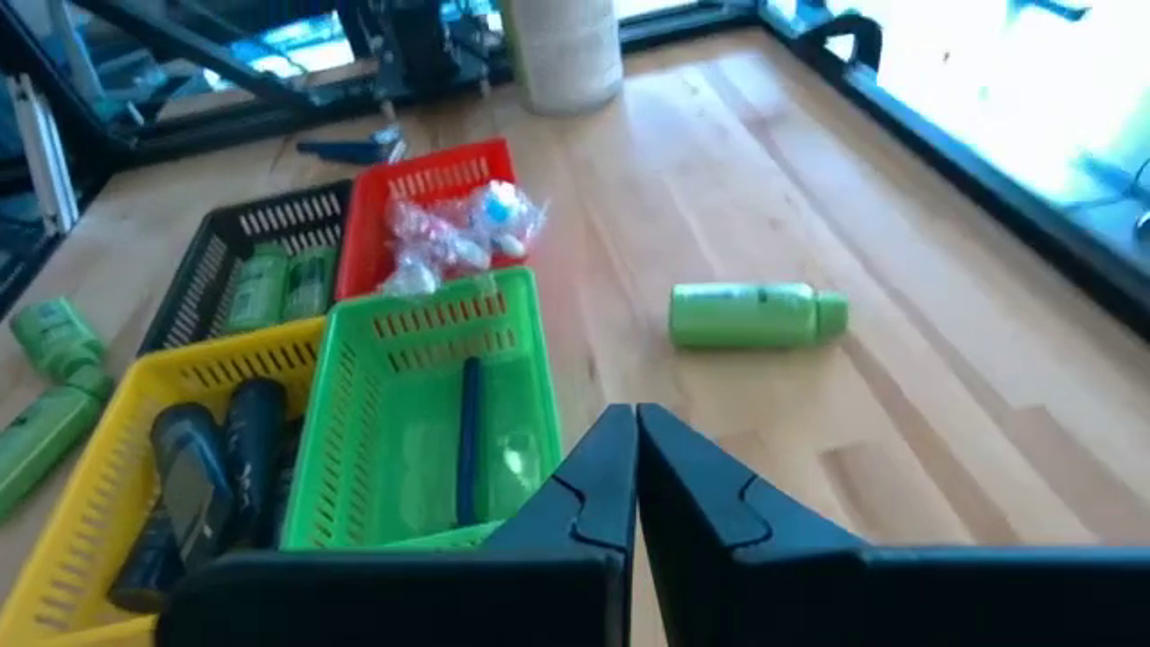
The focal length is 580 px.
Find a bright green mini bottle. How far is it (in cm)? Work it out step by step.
Pixel: (728, 315)
Edges: (669, 316), (847, 316)
Size in pixels = 847 − 669 = 178 px
Actual size ≈ 9.6 cm
Distance = focal length × actual size ÷ size in pixels = 580 × 9.6 ÷ 178 = 31.3 cm
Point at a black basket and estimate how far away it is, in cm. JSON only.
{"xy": [297, 218], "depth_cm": 43.7}
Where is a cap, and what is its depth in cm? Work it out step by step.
Pixel: (832, 306)
Edges: (832, 292), (832, 336)
Size in pixels = 336 − 292 = 44 px
Actual size ≈ 2.5 cm
Distance = focal length × actual size ÷ size in pixels = 580 × 2.5 ÷ 44 = 33.0 cm
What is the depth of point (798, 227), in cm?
40.2
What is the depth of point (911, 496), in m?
0.261
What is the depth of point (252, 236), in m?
0.437
